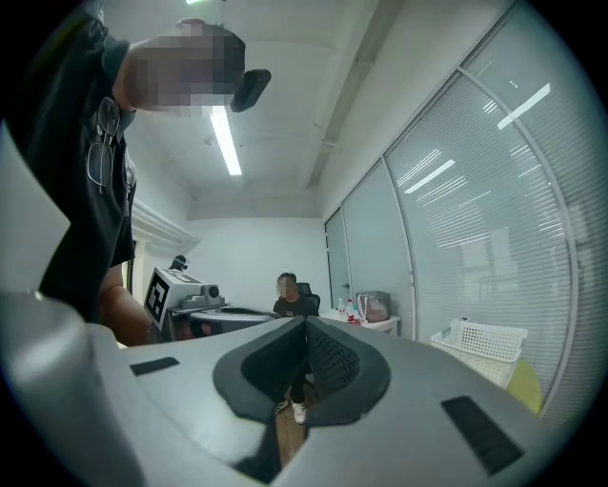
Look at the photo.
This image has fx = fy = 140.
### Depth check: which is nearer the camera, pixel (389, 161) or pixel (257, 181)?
pixel (389, 161)

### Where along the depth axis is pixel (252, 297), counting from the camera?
~248 cm

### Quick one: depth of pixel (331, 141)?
~218 cm

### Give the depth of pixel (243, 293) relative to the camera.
~248 cm

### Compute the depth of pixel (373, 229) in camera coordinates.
~150 cm

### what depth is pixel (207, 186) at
~273 cm

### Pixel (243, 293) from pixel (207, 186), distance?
~242 cm

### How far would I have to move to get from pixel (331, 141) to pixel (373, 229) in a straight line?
~178 cm

